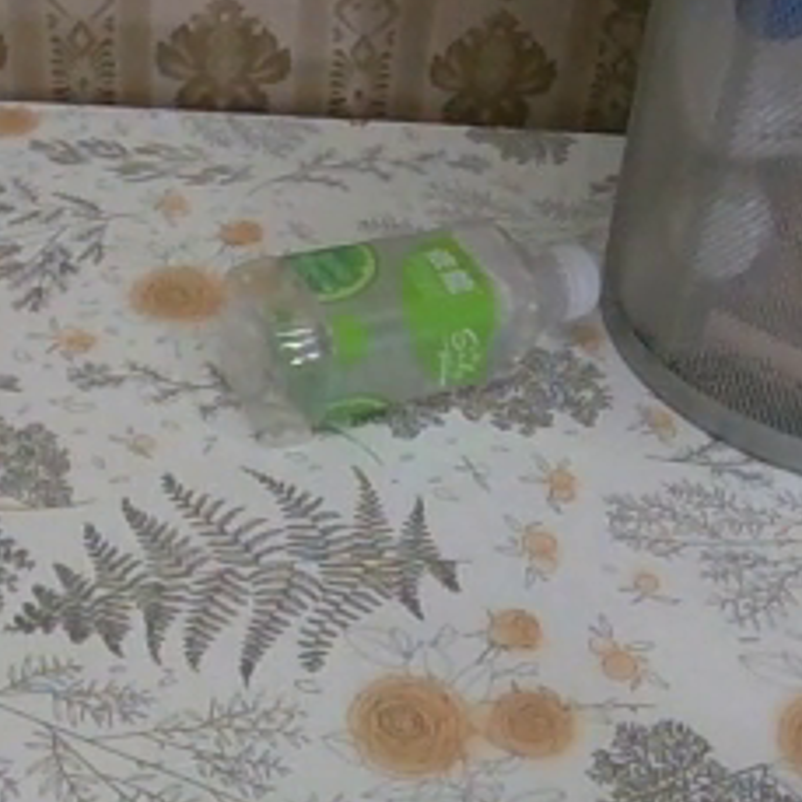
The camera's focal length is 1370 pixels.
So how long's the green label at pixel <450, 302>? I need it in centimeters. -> 5.9cm
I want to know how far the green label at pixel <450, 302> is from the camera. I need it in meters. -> 0.529m
